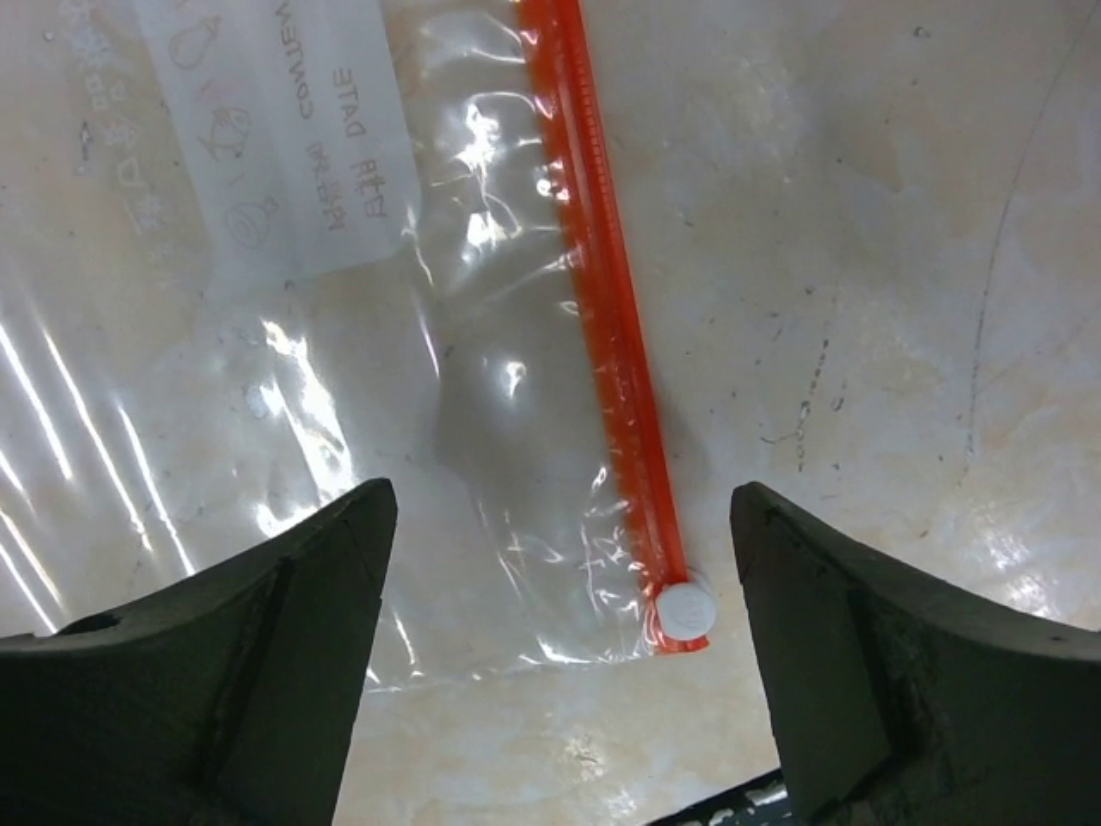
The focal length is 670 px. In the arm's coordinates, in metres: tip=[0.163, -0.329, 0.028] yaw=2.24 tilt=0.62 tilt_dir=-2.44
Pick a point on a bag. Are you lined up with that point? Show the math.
Bag: pixel (315, 258)
Going straight down, the gripper lands at: (566, 475)
Error right in the image ≈ -0.055 m
Error up in the image ≈ 0.053 m
Image right, in the arm's axes = (cos(yaw), sin(yaw)) = (cos(2.24), sin(2.24)) = (-0.620, 0.784)
Image up, in the arm's axes = (-sin(yaw), cos(yaw)) = (-0.784, -0.620)
Move = error right × image right + error up × image up = -0.055 × (-0.620, 0.784) + 0.053 × (-0.784, -0.620) = (-0.007, -0.076) m
Goal = tip + move = (0.163, -0.329) + (-0.007, -0.076) = (0.156, -0.405) m
Distance to move = √((-0.007)² + (-0.076)²) = 0.076 m
Lined up (within 0.02 m)? 0.076 ≥ 0.02, so no
